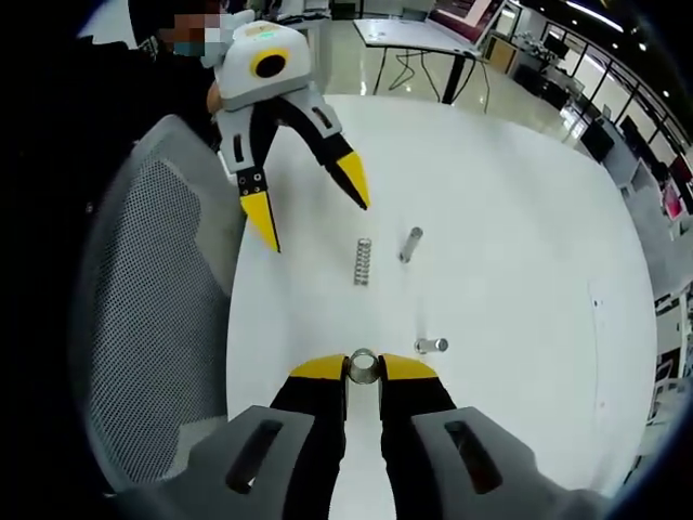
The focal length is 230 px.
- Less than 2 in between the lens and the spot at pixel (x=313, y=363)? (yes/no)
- No.
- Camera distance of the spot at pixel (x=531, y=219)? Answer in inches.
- 11.9 in.
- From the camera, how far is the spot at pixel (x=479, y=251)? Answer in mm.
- 273 mm.
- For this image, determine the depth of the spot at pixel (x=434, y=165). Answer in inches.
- 13.2 in.
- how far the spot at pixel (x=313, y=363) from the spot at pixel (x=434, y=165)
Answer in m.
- 0.343 m.
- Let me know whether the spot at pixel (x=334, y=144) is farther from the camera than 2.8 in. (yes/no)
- Yes.
